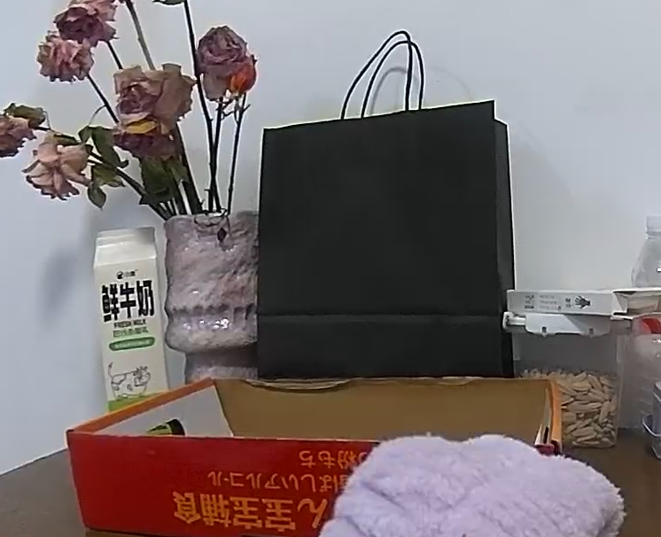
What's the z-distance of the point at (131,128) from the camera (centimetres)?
It's roughly 64.6 cm from the lens.
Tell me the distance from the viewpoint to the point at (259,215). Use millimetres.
705 mm, roughly.
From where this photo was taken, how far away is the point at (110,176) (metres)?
Roughly 0.726 m from the viewpoint.
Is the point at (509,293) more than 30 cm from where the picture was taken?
yes
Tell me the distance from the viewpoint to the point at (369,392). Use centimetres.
It's 59.8 cm away.
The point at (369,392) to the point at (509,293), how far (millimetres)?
About 163 mm.
